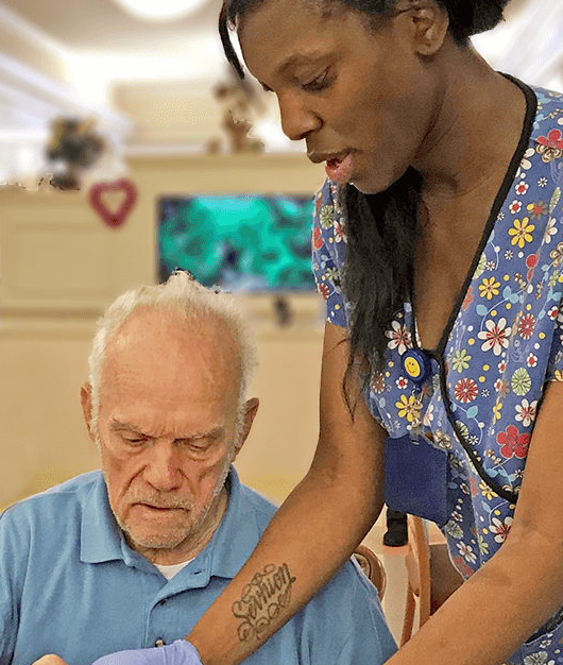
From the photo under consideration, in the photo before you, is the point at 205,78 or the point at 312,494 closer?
the point at 312,494

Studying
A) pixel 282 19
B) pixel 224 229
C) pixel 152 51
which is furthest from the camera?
pixel 152 51

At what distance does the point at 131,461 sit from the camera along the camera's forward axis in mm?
1376

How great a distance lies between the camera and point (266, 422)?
5403 millimetres

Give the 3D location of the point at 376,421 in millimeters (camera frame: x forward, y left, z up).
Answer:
(1330, -103, -96)

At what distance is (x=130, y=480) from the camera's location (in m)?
1.37

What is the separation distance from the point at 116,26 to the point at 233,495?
31.4ft

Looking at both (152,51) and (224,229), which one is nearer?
(224,229)

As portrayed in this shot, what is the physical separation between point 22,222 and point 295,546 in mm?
5229

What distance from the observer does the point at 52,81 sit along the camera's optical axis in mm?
11401

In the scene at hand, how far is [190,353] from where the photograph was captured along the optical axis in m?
1.37

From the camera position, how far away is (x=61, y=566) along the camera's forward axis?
4.52ft

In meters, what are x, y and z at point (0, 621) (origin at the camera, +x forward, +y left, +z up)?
(1.35, 0.31, -0.32)

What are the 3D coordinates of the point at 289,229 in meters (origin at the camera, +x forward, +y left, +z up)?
(6.17, -0.04, 0.50)

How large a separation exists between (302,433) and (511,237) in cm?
419

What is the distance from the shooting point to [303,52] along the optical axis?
1.05 meters

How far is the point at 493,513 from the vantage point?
1.19 metres

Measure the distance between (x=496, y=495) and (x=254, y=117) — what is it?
1137 centimetres

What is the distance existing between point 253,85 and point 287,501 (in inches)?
207

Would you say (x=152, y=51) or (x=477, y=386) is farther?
(x=152, y=51)

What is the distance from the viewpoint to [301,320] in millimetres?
6169

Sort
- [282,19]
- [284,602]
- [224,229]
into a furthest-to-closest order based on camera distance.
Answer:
[224,229] → [284,602] → [282,19]

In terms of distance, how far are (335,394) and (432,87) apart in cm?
37
